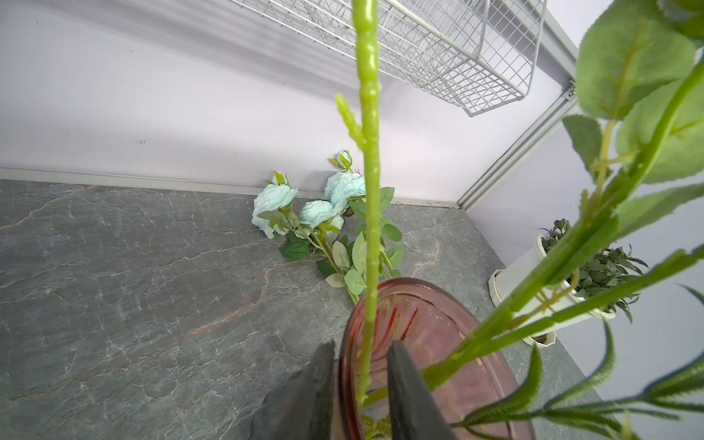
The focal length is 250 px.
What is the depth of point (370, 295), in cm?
9.4
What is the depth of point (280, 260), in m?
0.354
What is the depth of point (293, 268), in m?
0.356
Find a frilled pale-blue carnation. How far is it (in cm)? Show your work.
Position in the image: (316, 211)
Edges: (300, 221), (330, 203)
Size in the image = sqrt((330 - 300)^2 + (221 - 203)^2) = 35 px
True size: about 5.0 cm
Depth = focal length * true size / size in the image = 250 * 5.0 / 35 = 35.7 cm
